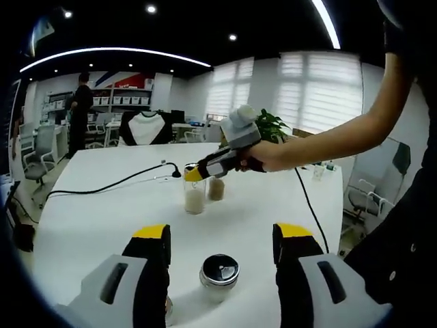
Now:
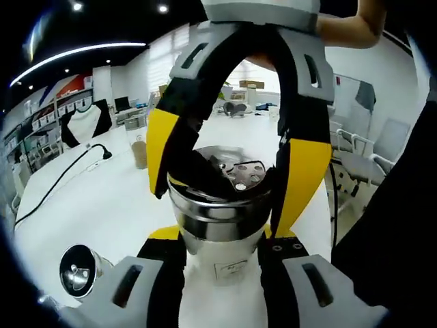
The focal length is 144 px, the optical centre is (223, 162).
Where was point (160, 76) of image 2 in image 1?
[220, 101]
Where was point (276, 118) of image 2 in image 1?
[319, 178]
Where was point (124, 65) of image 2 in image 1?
[186, 80]
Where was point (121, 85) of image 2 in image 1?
[180, 98]
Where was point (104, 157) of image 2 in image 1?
[174, 175]
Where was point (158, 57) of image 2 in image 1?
[220, 82]
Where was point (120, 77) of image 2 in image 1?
[180, 90]
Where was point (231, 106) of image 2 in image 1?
hidden
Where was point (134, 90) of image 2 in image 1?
[192, 107]
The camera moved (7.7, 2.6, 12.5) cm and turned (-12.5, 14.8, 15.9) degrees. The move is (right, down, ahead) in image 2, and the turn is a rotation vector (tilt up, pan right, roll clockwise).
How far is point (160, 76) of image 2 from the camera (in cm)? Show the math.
Match in image 1: (220, 101)
Lens distortion: too large to triangulate
Depth ≈ 305.0 cm
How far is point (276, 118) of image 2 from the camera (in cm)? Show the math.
Match in image 1: (319, 178)
Lens distortion: too large to triangulate
Depth ≈ 74.2 cm
